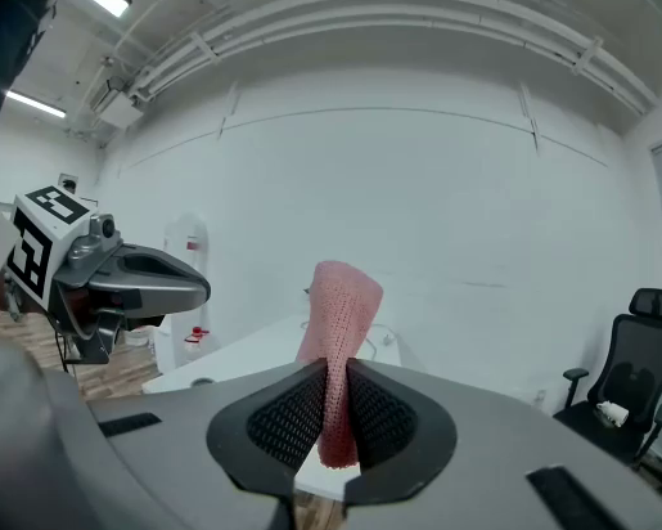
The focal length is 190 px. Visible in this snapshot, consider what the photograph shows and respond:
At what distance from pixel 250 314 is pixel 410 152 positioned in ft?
4.95

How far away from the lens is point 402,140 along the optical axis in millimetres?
1038

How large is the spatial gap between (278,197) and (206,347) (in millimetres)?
1212

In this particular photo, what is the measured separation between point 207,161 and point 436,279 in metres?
2.04

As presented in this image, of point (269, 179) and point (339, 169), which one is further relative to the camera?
point (269, 179)

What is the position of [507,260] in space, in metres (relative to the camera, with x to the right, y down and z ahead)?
(0.998, -0.023, 0.859)

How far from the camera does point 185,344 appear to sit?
46.31 inches

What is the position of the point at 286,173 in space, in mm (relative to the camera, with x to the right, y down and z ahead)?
(-315, -629, 1250)

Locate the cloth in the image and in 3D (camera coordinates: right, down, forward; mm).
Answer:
(339, 324), at (5, 34, 109)

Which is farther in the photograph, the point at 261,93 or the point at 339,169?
the point at 261,93

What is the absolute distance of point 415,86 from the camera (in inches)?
39.59

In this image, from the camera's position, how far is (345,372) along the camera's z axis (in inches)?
3.86

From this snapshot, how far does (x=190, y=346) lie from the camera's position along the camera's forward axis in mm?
1183

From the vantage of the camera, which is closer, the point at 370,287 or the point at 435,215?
the point at 370,287

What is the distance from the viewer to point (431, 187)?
992 millimetres

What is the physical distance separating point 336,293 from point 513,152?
153.8 cm

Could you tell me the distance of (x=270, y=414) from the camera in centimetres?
6.1

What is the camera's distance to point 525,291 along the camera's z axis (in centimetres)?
81.9
